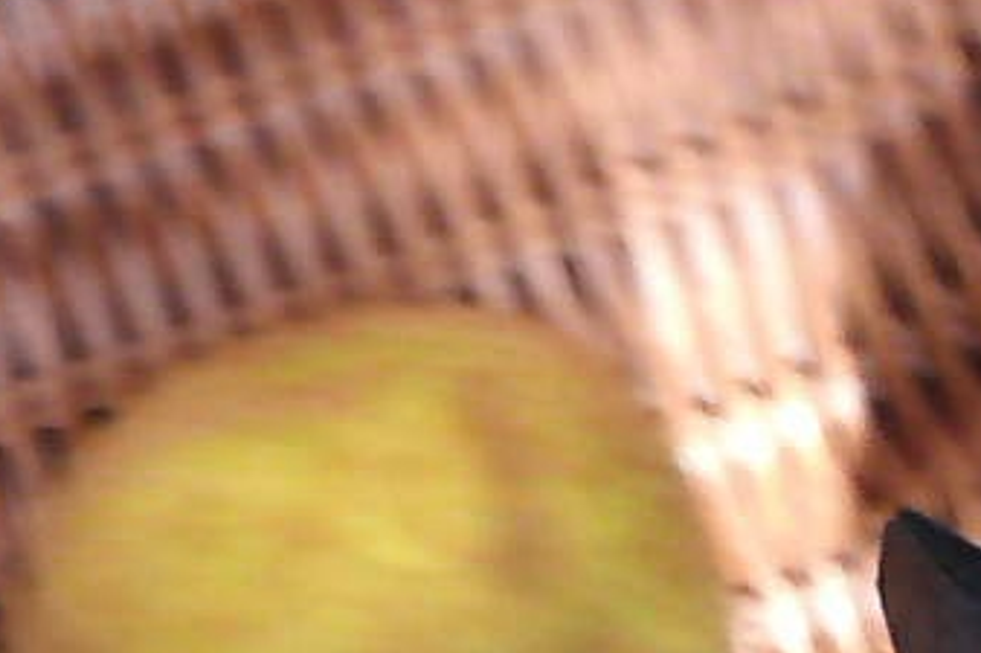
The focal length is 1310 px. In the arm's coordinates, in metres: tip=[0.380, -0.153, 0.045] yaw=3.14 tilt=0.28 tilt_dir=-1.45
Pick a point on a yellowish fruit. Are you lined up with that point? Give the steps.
Yellowish fruit: at (393, 631)
Going straight down, the gripper lands at: (409, 555)
Gap right in the picture ≈ 0.000 m
Gap up in the picture ≈ 0.007 m (as if seen from straight overhead; perspective puts the point's pixel below the landing spot)
Picture right, in the arm's axes = (cos(yaw), sin(yaw)) = (cos(3.14), sin(3.14)) = (-1.000, 0.002)
Picture up, in the arm's axes = (-sin(yaw), cos(yaw)) = (-0.002, -1.000)
Move = gap right × picture right + gap up × picture up = 0.000 × (-1.000, 0.002) + 0.007 × (-0.002, -1.000) = (0.000, -0.007) m
Target = tip + move = (0.380, -0.153) + (0.000, -0.007) = (0.380, -0.160) m
Length of the move = √(0.000² + (-0.007)²) = 0.007 m
Lined up (within 0.02 m)? 0.007 < 0.02, so yes
